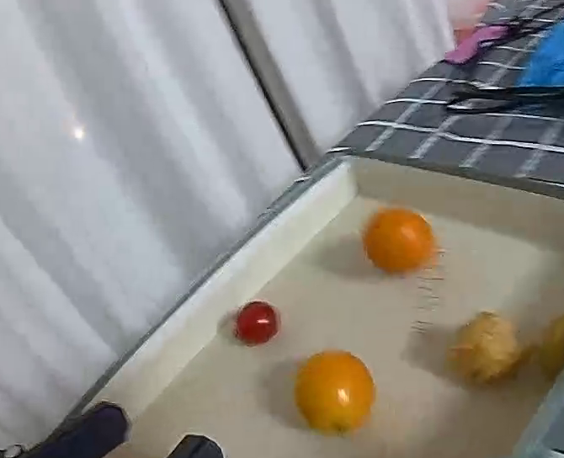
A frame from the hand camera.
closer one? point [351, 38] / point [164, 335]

Point [164, 335].

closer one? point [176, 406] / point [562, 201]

Point [562, 201].

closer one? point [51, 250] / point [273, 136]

Point [51, 250].

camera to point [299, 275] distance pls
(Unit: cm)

30.3 centimetres.

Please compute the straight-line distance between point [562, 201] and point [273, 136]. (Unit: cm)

55.3 centimetres.

